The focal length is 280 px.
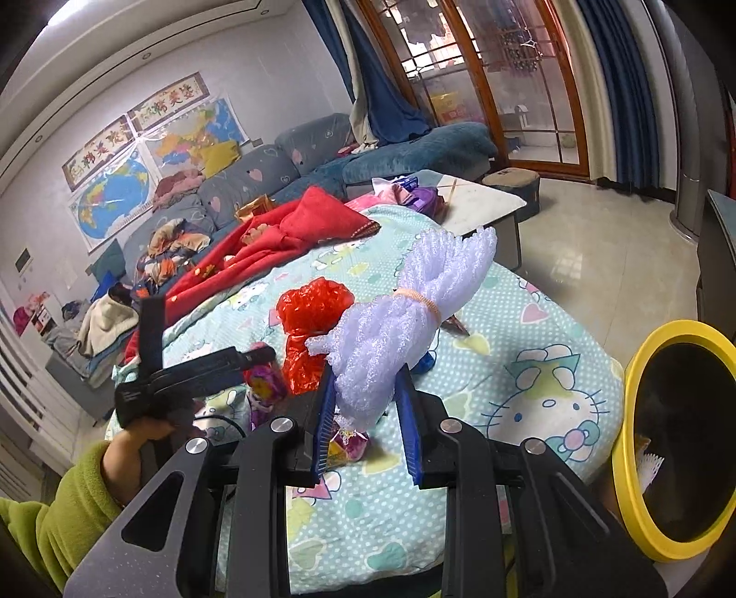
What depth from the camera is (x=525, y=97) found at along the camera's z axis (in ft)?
4.88

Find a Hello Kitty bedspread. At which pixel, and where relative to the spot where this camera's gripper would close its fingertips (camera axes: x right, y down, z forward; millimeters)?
(542, 396), offset (134, 35, 47)

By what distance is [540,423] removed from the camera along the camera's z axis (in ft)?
0.54

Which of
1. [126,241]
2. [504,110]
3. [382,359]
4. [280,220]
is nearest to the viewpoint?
[382,359]

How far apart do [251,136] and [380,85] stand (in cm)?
144.7

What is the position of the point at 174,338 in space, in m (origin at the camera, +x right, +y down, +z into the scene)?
(-0.455, 0.086, 0.557)

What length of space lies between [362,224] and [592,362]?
447mm

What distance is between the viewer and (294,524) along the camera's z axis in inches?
6.58

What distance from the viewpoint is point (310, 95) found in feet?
8.69

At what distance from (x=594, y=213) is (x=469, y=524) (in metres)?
1.80

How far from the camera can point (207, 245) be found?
1.85m

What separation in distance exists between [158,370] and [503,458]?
25.0 cm

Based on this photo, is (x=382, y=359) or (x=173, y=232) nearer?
(x=382, y=359)

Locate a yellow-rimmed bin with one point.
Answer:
(643,515)

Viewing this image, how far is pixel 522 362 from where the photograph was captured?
21.0 cm

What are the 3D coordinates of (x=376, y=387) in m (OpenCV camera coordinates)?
(0.004, 0.033, 0.105)

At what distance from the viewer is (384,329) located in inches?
4.72

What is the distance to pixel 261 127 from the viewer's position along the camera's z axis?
97.97 inches

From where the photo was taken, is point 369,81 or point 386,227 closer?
point 386,227
